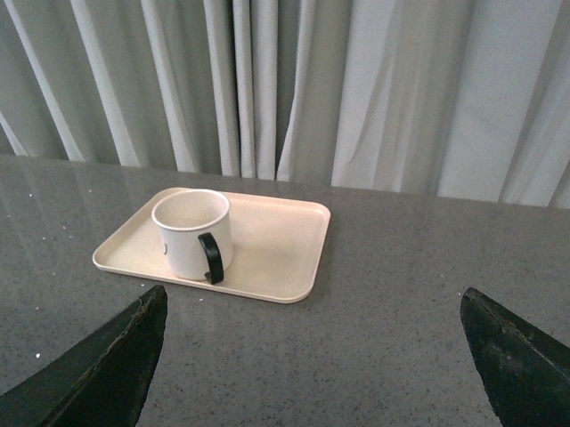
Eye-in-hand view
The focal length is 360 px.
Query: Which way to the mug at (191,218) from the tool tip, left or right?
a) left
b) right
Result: a)
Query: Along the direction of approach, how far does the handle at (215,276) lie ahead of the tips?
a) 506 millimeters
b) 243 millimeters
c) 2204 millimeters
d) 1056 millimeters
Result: b)
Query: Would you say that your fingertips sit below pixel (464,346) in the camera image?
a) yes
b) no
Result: b)
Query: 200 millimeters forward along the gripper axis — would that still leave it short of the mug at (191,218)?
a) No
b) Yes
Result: b)
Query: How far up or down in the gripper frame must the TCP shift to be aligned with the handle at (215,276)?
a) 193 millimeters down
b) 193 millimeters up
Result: a)
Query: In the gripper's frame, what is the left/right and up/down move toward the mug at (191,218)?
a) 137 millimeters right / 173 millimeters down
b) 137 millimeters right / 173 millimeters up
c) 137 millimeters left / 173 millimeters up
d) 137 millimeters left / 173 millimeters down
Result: d)
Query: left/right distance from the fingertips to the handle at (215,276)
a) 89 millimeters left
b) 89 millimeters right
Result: a)
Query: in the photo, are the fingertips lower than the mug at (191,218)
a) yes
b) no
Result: a)
